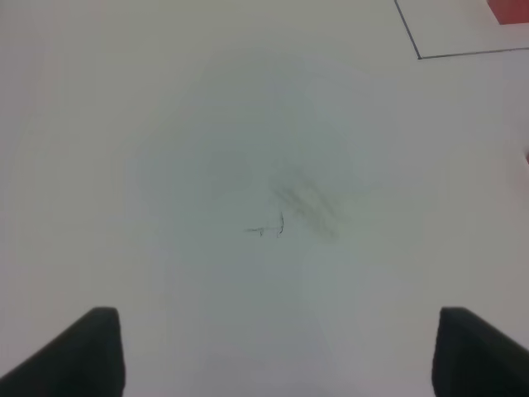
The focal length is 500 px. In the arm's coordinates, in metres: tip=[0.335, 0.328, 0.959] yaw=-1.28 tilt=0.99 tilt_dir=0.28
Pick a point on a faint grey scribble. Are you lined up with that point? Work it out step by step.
Faint grey scribble: at (295, 208)
Where the gripper would land if it went straight down: below the image
Offset right in the image ≈ 0.023 m
Offset up in the image ≈ 0.177 m
Image right, in the arm's axes = (cos(yaw), sin(yaw)) = (cos(-1.28), sin(-1.28)) = (0.287, -0.958)
Image up, in the arm's axes = (-sin(yaw), cos(yaw)) = (0.958, 0.287)
Move = offset right × image right + offset up × image up = 0.023 × (0.287, -0.958) + 0.177 × (0.958, 0.287) = (0.176, 0.029) m
Target = tip + move = (0.335, 0.328) + (0.176, 0.029) = (0.511, 0.357) m
Distance to move = √(0.176² + 0.029²) = 0.178 m
Lined up (within 0.02 m)? 0.178 ≥ 0.02, so no
